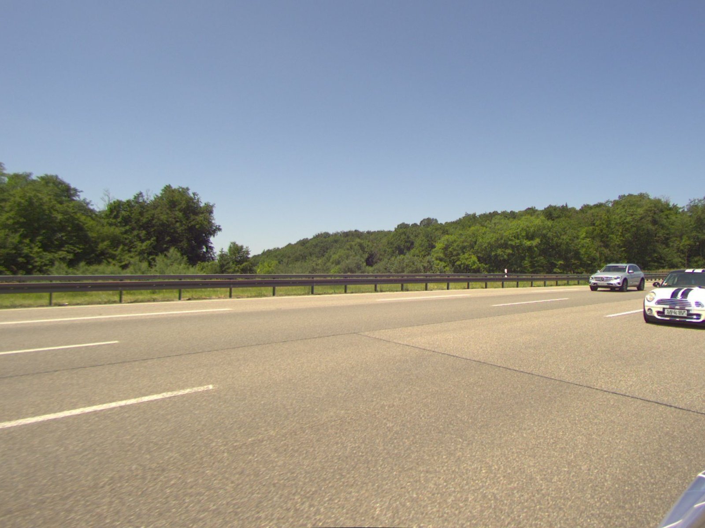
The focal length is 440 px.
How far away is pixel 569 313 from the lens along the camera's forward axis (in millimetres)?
12685

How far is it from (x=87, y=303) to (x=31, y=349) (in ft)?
27.6

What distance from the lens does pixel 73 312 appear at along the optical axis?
12058 millimetres

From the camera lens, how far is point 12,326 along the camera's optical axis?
944cm

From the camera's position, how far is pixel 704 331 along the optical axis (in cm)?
933

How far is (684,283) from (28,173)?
97545 millimetres

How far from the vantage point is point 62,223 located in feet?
246

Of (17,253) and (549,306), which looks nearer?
(549,306)

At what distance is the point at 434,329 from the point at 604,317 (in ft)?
18.0

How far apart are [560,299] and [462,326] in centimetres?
976

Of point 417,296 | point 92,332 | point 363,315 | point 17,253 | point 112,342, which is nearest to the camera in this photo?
point 112,342

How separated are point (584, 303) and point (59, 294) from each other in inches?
774

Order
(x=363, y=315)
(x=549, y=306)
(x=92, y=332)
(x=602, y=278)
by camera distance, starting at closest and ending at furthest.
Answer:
1. (x=92, y=332)
2. (x=363, y=315)
3. (x=549, y=306)
4. (x=602, y=278)

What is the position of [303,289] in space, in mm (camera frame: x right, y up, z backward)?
(-2276, -1150, -20467)

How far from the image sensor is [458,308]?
546 inches

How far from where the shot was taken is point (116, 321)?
33.8ft

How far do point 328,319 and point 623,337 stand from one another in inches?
251

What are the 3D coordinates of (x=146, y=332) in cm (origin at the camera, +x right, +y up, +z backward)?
(-411, -132, -882)

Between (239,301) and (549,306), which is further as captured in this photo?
(239,301)

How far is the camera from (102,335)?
8.48 m

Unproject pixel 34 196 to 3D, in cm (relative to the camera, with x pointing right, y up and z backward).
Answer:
(-5099, 1044, -7118)

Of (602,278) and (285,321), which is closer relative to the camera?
(285,321)

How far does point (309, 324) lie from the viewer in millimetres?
9839
